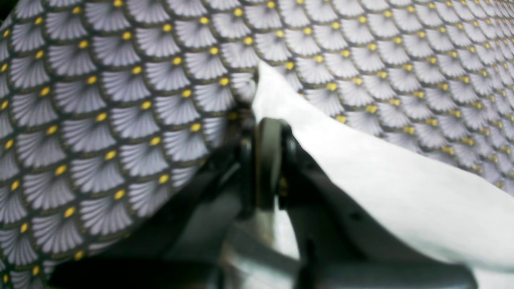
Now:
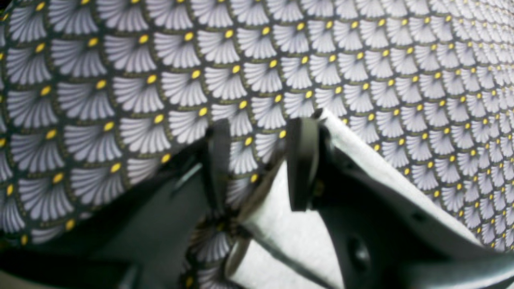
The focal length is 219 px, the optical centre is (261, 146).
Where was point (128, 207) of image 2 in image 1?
on the gripper
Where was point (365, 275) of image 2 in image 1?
on the gripper
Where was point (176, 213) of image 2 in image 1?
on the gripper
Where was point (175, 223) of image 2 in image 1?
on the gripper
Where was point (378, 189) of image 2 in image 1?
on the gripper
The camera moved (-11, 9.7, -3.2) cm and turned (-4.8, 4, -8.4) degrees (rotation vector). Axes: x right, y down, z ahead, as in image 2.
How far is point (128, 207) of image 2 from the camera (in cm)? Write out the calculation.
In image 1: it moves with the camera, so can't triangulate
Depth by eye ≈ 6.0 cm
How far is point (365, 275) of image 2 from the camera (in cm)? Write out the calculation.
In image 1: it moves with the camera, so can't triangulate
Depth by eye ≈ 6.6 cm
